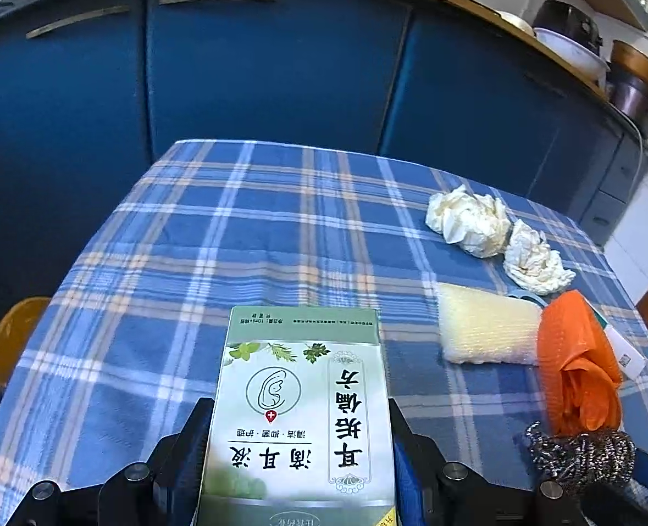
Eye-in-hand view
depth reading for the point at column 77, row 295: 7 inches.
depth reading for the point at column 299, row 412: 4 inches.
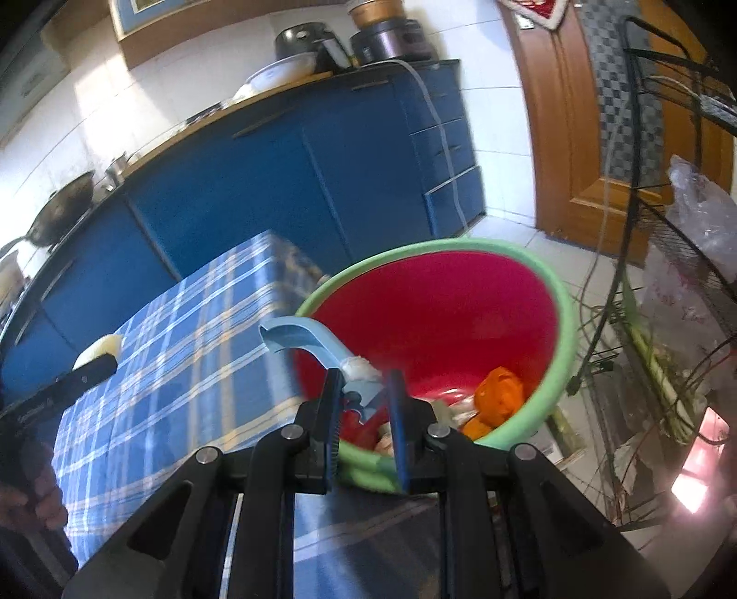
depth reading for the point at column 299, row 122: 25 inches.
depth reading for the point at column 294, row 465: 3 inches.
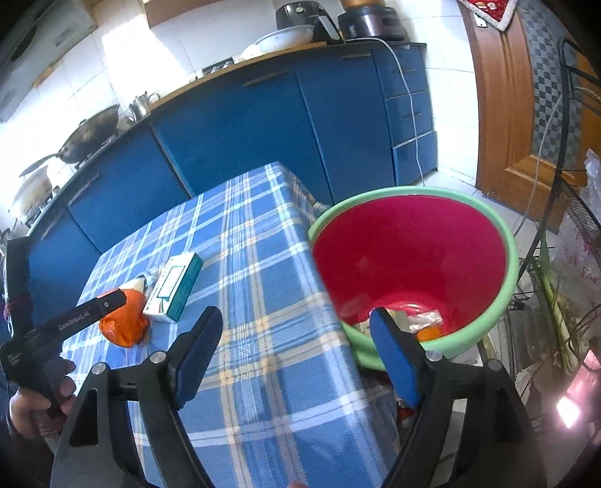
depth reading for the point at column 283, row 425: 5 inches.
depth reading for the point at column 458, row 311: 12 inches.
